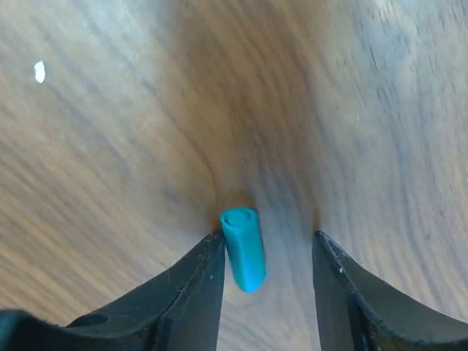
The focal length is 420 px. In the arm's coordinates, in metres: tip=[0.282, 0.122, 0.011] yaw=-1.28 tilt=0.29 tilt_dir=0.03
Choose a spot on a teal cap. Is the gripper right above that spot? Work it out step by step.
Teal cap: at (239, 221)
Where the gripper would land: (266, 240)
Offset right in the picture ~ -0.009 m
Offset up in the picture ~ 0.012 m
Picture right, in the arm's axes = (cos(yaw), sin(yaw)) = (cos(-1.28), sin(-1.28)) = (0.287, -0.958)
Picture up, in the arm's axes = (-sin(yaw), cos(yaw)) = (0.958, 0.287)
Move = offset right * picture right + offset up * picture up = -0.009 * (0.287, -0.958) + 0.012 * (0.958, 0.287) = (0.009, 0.012) m
Target = tip + move = (0.282, 0.122) + (0.009, 0.012) = (0.291, 0.134) m
Distance to move = sqrt(0.009**2 + 0.012**2) = 0.015 m
Lined up (within 0.02 m)? 0.015 < 0.02, so yes
